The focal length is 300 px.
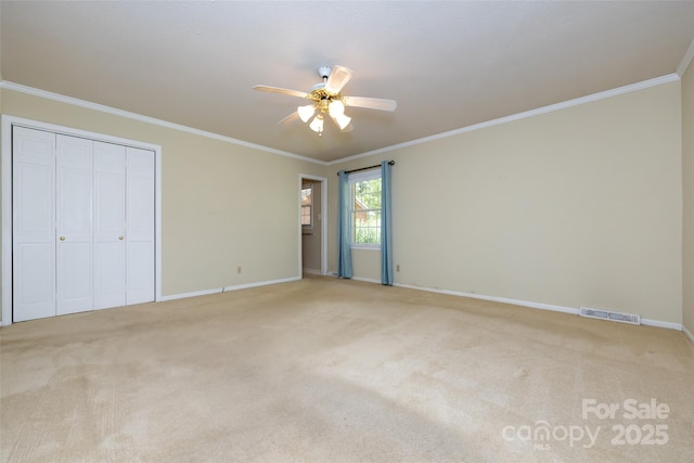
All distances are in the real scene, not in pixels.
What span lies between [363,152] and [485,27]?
3507mm

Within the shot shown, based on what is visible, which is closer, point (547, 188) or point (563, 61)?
point (563, 61)

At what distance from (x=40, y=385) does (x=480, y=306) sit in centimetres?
418

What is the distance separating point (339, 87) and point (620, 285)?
3606 mm

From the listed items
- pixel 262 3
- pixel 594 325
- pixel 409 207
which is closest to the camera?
pixel 262 3

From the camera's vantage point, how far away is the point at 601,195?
3.33 m

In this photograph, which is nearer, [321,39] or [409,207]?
[321,39]

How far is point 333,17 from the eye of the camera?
2.10 meters

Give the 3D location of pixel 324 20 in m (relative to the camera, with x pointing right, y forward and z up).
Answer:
(-0.16, 2.12, 1.52)

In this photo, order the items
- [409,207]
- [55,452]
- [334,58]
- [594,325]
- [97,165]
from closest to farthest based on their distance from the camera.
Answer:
[55,452] < [334,58] < [594,325] < [97,165] < [409,207]

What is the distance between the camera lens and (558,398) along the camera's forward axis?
5.75 feet

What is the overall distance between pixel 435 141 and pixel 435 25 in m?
2.66

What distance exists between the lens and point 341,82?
2.37 metres

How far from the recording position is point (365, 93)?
127 inches

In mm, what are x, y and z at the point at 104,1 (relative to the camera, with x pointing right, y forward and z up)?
(-1607, 1961, 1524)

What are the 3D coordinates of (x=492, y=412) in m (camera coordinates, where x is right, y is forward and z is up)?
(0.80, 1.62, -0.99)

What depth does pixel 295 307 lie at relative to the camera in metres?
3.84

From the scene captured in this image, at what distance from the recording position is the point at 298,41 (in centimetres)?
235

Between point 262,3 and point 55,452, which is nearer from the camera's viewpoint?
point 55,452

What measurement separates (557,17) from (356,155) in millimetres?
3944

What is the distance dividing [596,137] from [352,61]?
291cm

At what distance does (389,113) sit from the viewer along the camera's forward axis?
378cm

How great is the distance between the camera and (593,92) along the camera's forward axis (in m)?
3.27
